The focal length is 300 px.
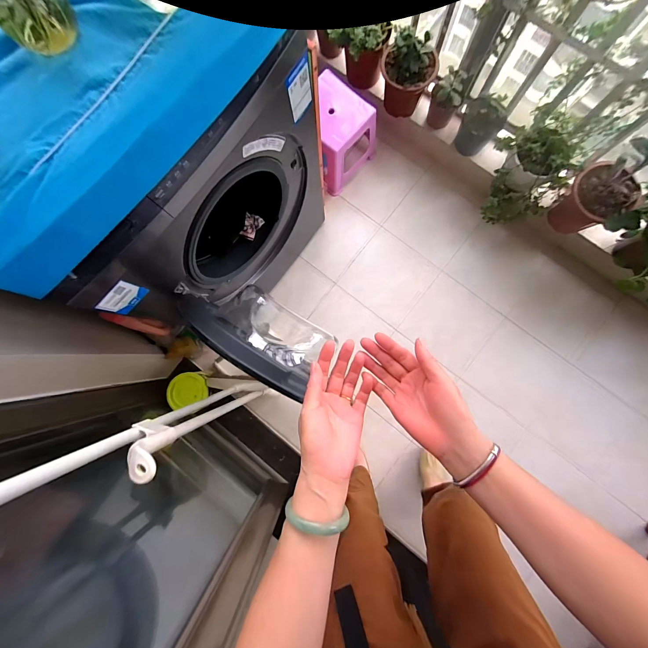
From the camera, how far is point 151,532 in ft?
2.98

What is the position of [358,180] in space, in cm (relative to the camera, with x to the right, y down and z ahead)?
(14.0, -59.2, 122.8)

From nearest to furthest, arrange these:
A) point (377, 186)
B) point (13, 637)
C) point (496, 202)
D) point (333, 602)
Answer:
1. point (333, 602)
2. point (13, 637)
3. point (496, 202)
4. point (377, 186)

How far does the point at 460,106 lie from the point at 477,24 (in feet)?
0.70

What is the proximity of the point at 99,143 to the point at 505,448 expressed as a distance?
54.58 inches

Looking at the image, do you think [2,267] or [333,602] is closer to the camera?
[2,267]

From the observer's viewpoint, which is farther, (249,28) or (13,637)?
(13,637)

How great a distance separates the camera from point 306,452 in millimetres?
321

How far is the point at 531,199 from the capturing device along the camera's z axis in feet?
3.26

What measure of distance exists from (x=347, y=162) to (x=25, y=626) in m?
1.57

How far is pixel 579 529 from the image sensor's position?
0.27 meters

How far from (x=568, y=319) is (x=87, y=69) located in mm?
1687

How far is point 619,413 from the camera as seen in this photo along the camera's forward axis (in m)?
1.11

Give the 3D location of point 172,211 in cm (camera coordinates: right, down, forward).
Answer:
(-25.1, -18.6, 49.2)

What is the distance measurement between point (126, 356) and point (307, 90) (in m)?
0.90

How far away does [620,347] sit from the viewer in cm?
126.4

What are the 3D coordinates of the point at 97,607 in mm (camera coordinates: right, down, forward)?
(-564, 707, 743)

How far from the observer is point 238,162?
576 mm

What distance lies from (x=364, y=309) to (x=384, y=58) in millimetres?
856

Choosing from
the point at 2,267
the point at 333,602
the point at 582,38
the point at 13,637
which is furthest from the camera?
the point at 582,38

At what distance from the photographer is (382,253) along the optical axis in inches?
46.99

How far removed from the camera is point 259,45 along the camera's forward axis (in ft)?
1.47
